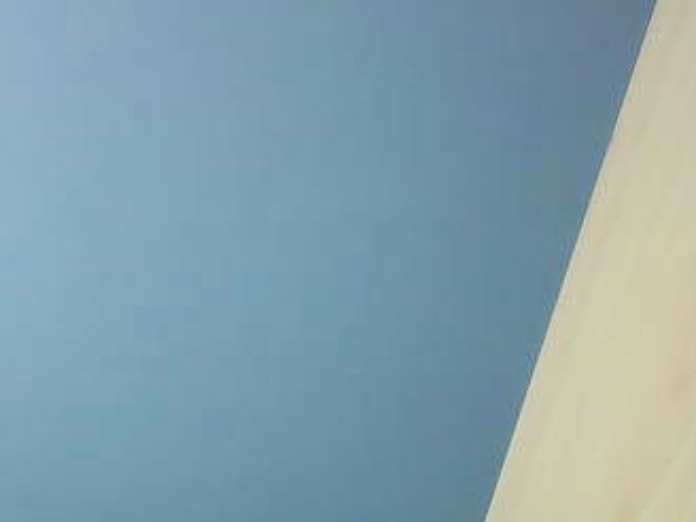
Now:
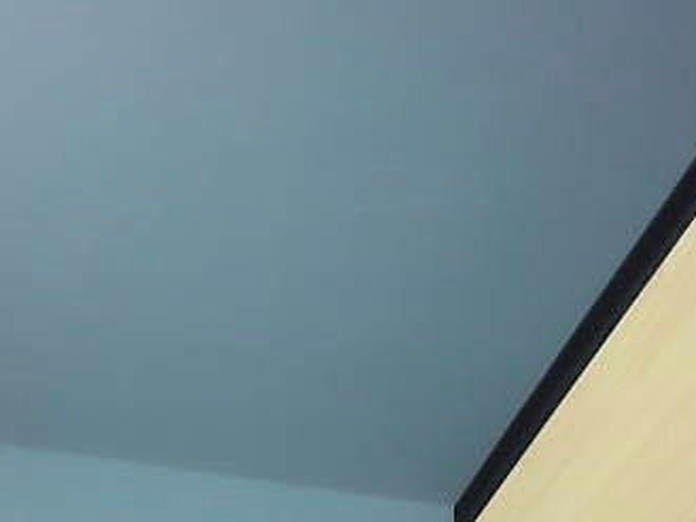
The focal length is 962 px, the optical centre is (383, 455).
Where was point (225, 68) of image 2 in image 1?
[234, 439]
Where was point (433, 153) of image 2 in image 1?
[423, 495]
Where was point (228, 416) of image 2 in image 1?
out of view
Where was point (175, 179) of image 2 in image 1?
out of view
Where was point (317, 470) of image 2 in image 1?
out of view
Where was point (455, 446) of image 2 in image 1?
out of view
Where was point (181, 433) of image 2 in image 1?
out of view
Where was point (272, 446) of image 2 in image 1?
out of view
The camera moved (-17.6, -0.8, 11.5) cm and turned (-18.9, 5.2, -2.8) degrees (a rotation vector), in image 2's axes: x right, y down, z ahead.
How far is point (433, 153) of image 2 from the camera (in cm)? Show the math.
Same point in image 1: (423, 495)
Lens distortion: small
With the camera's turn undone = (423, 495) rotated by (18.9, -5.2, 2.8) degrees = (341, 169)
Parallax in x = 341 - 433 = -92 px
Pixels from centre = 341 - 383 = -42 px
Depth = (focal length × move right - pixels from centre × move ahead) / parallax = (962 × (-17.6) - (-42) × 11.5) / (-92) = (-16931.2 - (-483)) / (-92) = -16448.2 / (-92) = 178.8 cm
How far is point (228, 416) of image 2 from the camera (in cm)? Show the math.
Same point in image 1: out of view, so can't triangulate
Estimated depth ≈ 230.1 cm
